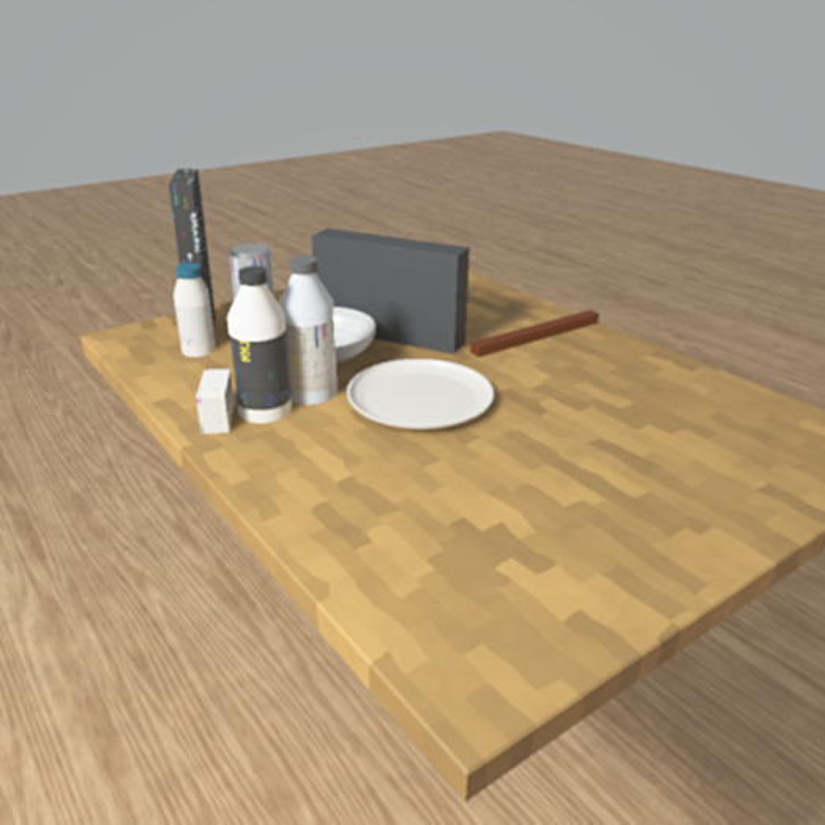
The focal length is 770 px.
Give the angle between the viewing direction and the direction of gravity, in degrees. 61
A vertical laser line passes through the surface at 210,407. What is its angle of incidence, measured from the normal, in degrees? 90
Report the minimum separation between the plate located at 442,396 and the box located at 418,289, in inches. 2
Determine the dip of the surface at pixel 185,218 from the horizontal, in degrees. 90
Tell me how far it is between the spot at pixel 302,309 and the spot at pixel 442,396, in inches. 8
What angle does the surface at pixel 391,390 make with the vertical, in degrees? 90
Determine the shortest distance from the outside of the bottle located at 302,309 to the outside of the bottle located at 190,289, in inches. 6
